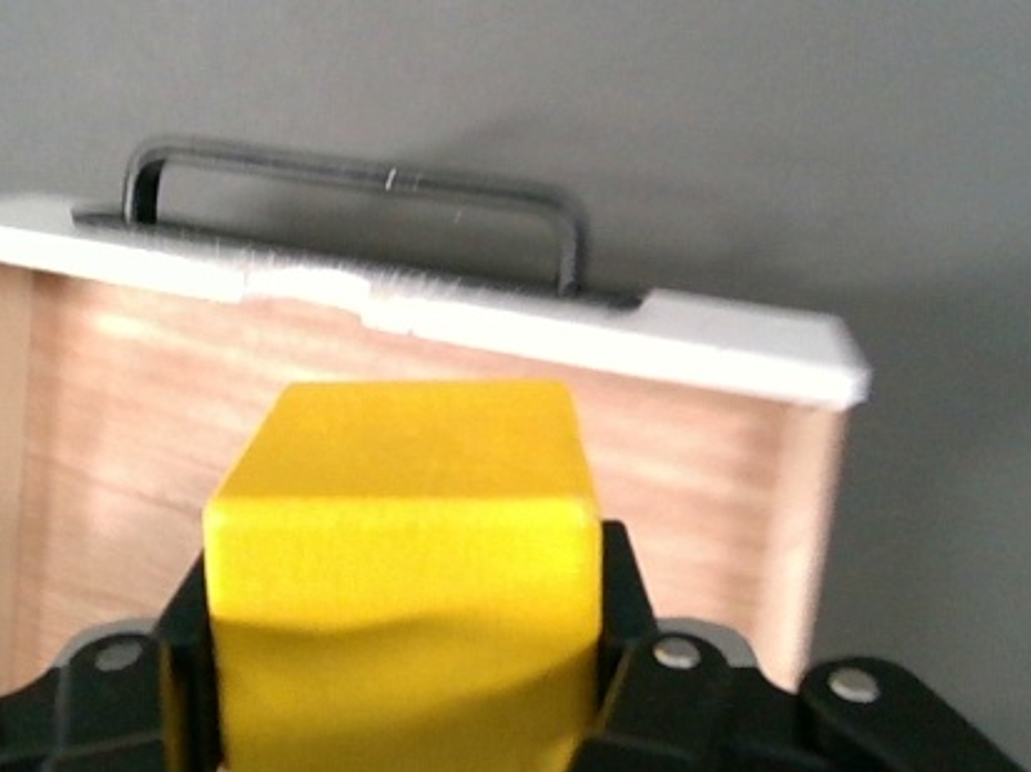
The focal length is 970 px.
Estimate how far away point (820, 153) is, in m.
0.41
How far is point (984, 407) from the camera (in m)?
0.41
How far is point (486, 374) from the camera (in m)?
0.34
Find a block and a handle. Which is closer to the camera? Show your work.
Block: at (404, 536), depth ≈ 12.0 cm
Handle: at (178, 150), depth ≈ 35.8 cm
Compare the depths: 12.0 < 35.8
Closer: block
